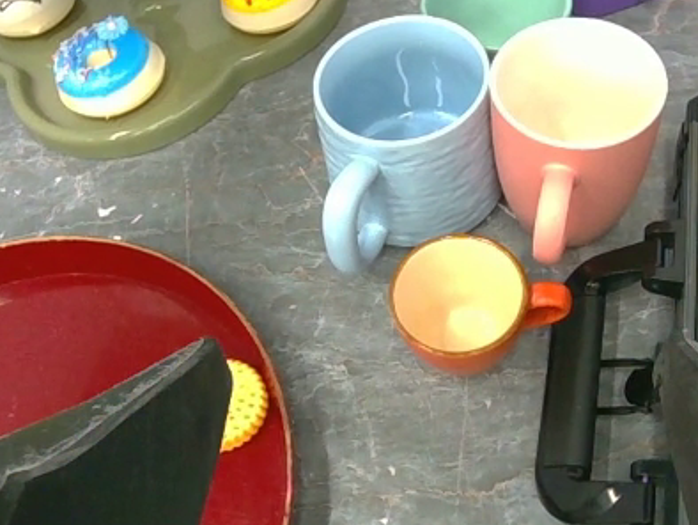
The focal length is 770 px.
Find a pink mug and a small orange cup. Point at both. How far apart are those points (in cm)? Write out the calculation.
Pink mug: at (576, 71), depth ≈ 37.8 cm
Small orange cup: at (466, 298), depth ≈ 35.8 cm
Offset across the image ≈ 12.4 cm
Depth offset = 37.8 - 35.8 = 2.0 cm
Distance = √(offset across the image² + depth offset²) = √(12.4² + 2.0²) = 12.6 cm
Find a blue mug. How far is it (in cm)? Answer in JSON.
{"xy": [404, 71], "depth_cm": 42.6}
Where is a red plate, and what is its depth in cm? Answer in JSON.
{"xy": [29, 321], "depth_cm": 42.6}
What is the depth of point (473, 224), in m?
0.430
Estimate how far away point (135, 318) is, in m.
0.422
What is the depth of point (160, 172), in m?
0.480
